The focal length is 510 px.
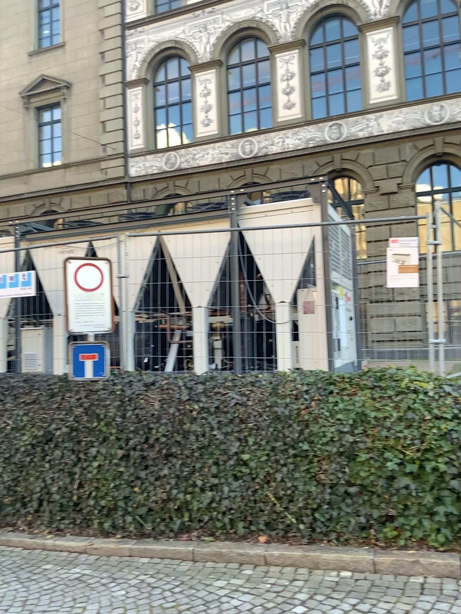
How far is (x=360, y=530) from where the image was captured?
3.99 metres

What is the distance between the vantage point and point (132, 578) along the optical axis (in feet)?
12.7

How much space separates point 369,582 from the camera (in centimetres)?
351

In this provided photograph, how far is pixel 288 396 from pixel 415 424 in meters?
1.06

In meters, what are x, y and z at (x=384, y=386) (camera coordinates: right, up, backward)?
(1.26, -0.70, -4.17)

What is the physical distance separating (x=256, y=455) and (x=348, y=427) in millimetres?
818

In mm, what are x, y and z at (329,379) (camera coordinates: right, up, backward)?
(867, -687, -4449)

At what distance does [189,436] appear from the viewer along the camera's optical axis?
4.64 metres

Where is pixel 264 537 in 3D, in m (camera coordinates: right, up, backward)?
(0.29, -1.99, -4.27)

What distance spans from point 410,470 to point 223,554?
1.64 metres

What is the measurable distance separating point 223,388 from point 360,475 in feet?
4.63

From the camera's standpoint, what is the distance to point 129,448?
484 cm

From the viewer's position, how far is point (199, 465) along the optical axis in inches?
179

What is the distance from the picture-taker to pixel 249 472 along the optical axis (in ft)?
14.3

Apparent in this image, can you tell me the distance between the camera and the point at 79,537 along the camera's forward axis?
474 cm

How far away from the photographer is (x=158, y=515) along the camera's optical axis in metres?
4.66
